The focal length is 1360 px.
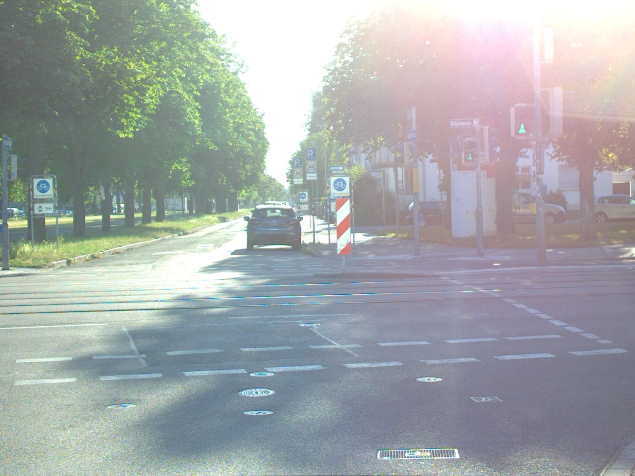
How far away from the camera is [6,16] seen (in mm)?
37596

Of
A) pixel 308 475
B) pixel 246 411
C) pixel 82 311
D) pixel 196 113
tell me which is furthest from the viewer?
pixel 196 113

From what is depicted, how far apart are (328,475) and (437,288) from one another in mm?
12859

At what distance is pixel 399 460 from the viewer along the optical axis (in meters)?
8.13

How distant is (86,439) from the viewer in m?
8.87

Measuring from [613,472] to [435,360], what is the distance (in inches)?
185

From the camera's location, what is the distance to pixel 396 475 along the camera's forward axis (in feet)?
25.1

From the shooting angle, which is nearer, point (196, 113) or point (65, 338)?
point (65, 338)

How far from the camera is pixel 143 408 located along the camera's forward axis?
10.2 metres

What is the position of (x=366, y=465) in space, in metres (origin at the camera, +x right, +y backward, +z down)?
(0.28, -7.84, 1.30)

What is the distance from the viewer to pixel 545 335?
14.1 meters

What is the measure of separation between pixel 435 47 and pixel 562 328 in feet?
95.1

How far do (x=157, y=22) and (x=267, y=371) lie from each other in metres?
38.2

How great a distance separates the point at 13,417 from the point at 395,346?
467 cm

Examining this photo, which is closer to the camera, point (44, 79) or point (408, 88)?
point (44, 79)

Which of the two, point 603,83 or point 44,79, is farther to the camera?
point 44,79

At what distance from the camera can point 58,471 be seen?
7892 mm

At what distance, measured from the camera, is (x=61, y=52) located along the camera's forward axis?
37.2 m

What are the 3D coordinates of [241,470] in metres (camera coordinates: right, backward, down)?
(-0.43, -7.81, 1.33)

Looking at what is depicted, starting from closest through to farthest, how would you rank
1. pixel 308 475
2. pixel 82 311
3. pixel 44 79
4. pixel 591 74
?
pixel 308 475
pixel 82 311
pixel 591 74
pixel 44 79

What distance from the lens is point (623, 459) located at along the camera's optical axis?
8.00m

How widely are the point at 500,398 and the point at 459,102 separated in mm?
27194

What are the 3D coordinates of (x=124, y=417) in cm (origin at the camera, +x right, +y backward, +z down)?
(-137, -968, 127)
